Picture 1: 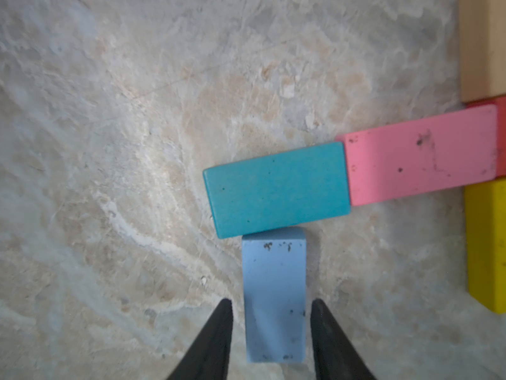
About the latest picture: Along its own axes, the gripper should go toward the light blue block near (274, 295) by 0.0 cm left and 0.3 cm up.
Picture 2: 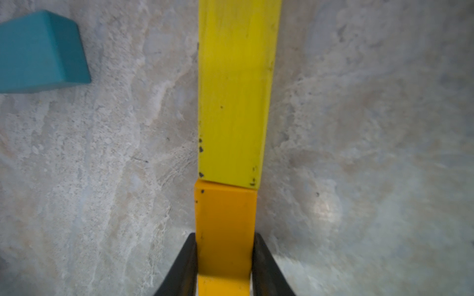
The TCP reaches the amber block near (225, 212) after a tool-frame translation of 0.1 cm left, 2.9 cm up and 0.7 cm back.
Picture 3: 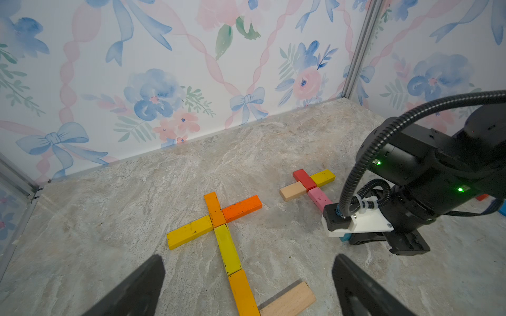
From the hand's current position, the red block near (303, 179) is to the right.
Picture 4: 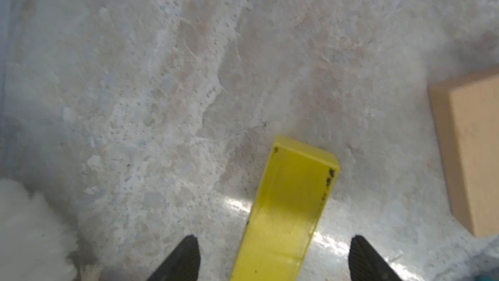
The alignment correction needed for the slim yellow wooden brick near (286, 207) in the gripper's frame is 0.4 cm right and 1.0 cm up.
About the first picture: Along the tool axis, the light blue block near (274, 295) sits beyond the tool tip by 0.5 cm.
